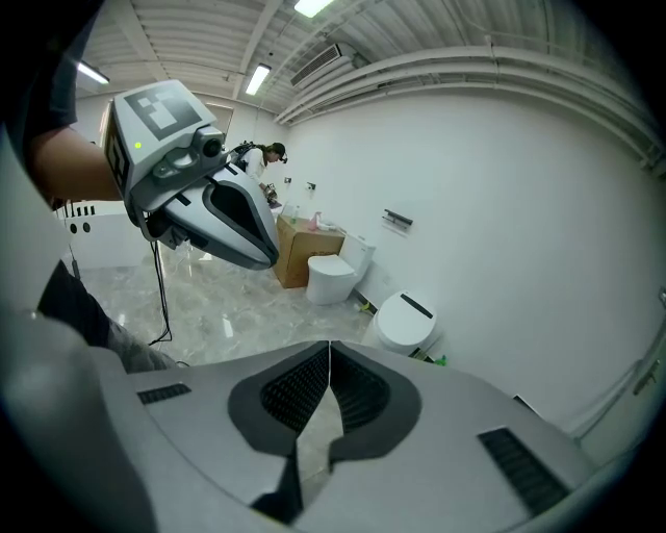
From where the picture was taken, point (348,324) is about 1.46 m away.
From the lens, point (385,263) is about 1.62 m away.
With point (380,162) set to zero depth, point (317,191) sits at 0.92 m.
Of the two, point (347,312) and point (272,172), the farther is point (272,172).
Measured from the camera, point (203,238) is 0.10 m away.
